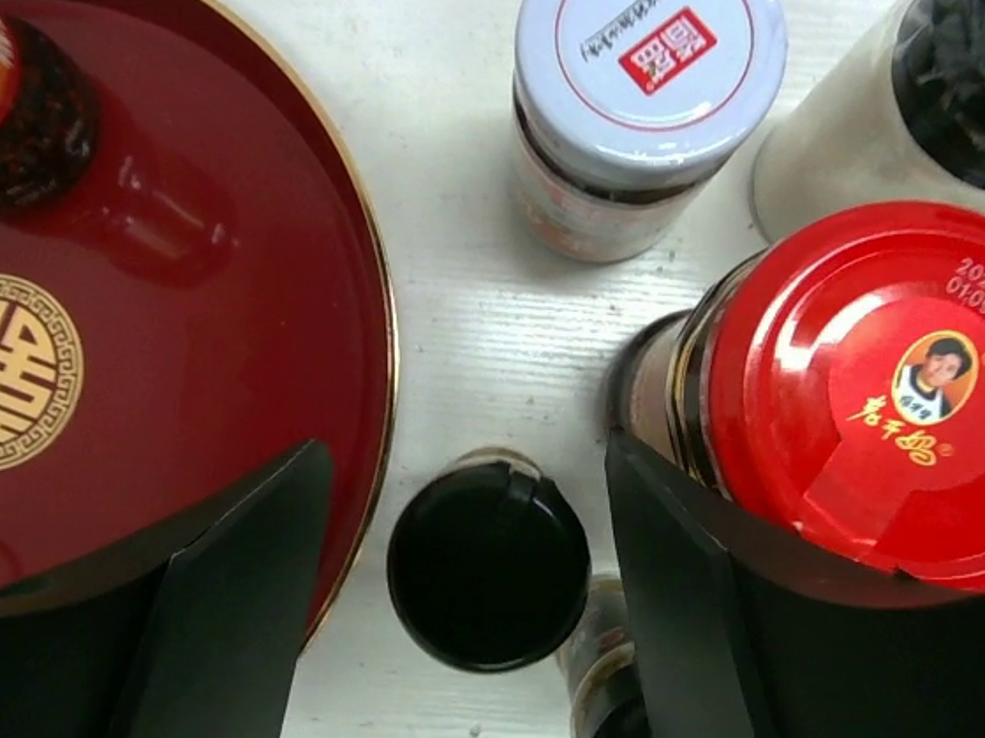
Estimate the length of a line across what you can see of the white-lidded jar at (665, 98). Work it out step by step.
Actual size ≈ 5.8 cm
Edges: (515, 98), (774, 98)
Size in the image = 774 - 515 = 259 px
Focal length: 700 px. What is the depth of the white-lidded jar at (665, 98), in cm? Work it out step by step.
Distance = focal length · actual size / size in the image = 700 · 5.8 / 259 = 15.7 cm
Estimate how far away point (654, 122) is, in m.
0.154
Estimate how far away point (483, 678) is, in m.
0.236
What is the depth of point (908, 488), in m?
0.105
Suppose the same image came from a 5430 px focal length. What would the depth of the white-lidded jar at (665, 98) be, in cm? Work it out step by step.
Distance = focal length · actual size / size in the image = 5430 · 5.8 / 259 = 121.6 cm
